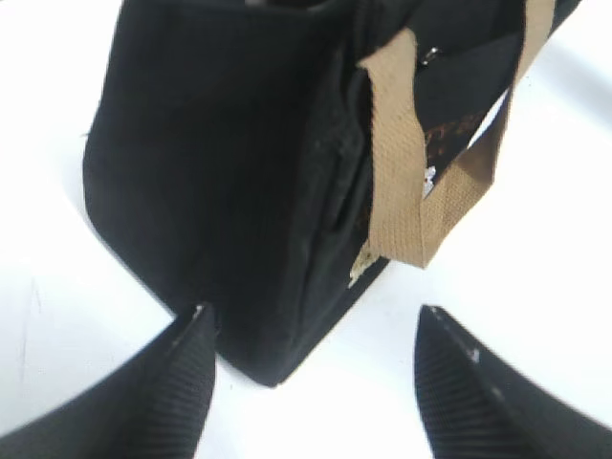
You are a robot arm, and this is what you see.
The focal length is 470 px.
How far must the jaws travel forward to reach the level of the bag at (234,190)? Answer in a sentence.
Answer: The fingertips would draw level with the bag at (234,190) after a forward move of 8.6 centimeters.
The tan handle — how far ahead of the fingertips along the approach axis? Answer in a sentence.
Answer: Ignoring sideways offset, the tan handle is ahead of the fingertips along the gripper's pointing direction by 10.7 centimeters.
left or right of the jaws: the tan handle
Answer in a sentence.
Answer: The side of the gripper that the tan handle is on is the right.
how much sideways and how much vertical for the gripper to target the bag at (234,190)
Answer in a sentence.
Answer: Lining the jaws up with the bag at (234,190) requires a translation of 3.3 centimeters left and 1.1 centimeters up.
